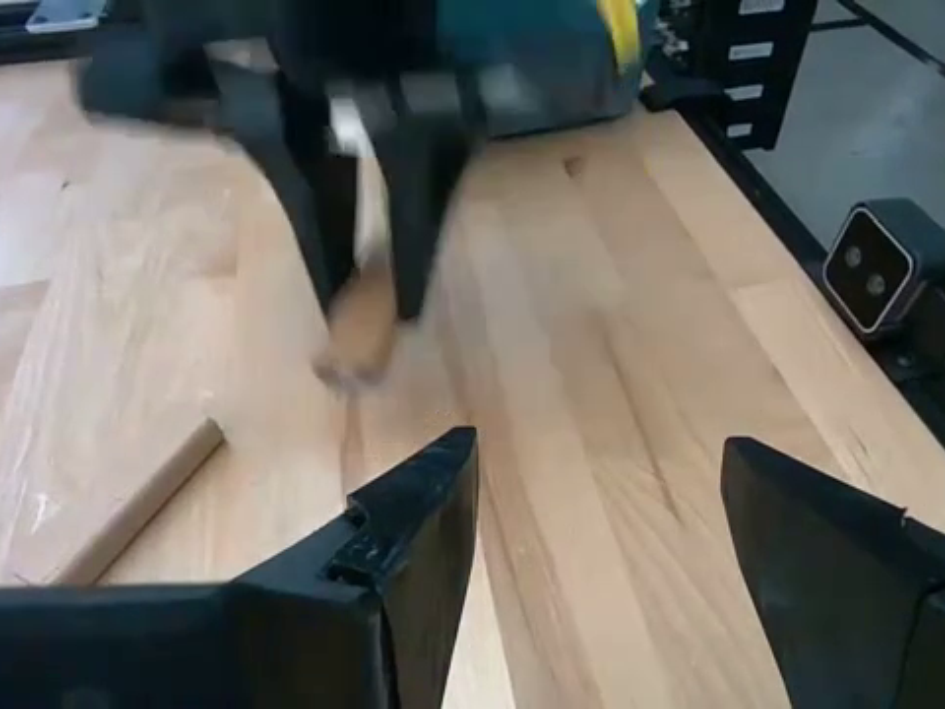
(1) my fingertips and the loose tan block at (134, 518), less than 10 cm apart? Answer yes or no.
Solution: no
